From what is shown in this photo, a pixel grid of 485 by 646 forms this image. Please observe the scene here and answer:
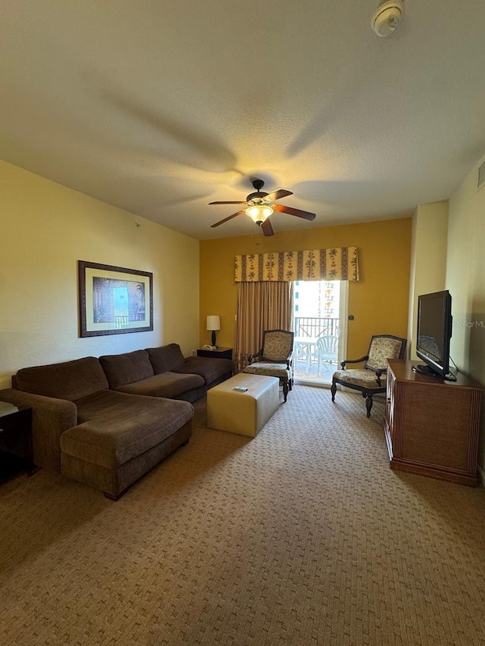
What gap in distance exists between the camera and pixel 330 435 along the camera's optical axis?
3068 mm

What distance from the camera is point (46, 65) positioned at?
5.05 feet

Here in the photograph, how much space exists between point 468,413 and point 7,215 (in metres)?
4.45

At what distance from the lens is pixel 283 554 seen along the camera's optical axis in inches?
63.6

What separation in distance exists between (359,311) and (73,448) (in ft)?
13.7

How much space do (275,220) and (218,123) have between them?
248cm

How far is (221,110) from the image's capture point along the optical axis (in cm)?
189

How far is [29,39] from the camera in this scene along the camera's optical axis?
4.60 ft

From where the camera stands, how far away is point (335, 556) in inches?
63.1

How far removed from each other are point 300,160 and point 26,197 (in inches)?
108

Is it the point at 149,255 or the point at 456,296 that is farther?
the point at 149,255

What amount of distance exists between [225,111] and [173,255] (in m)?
3.30

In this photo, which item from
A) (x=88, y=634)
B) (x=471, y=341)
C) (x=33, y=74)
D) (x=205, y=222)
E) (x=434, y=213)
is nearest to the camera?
(x=88, y=634)

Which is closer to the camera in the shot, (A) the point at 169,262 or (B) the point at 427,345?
(B) the point at 427,345

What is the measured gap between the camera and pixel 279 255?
16.3 feet

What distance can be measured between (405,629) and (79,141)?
144 inches

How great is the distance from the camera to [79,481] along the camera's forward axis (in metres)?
2.16

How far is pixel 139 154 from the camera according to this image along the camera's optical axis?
245cm

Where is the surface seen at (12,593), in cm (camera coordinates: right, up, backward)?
(-113, -133, -135)

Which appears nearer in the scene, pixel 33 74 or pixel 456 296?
pixel 33 74

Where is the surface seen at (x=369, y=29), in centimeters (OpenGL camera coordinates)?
(61, 141, -134)

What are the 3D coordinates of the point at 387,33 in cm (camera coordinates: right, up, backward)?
(67, 134, -130)

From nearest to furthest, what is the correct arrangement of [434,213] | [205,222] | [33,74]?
1. [33,74]
2. [434,213]
3. [205,222]
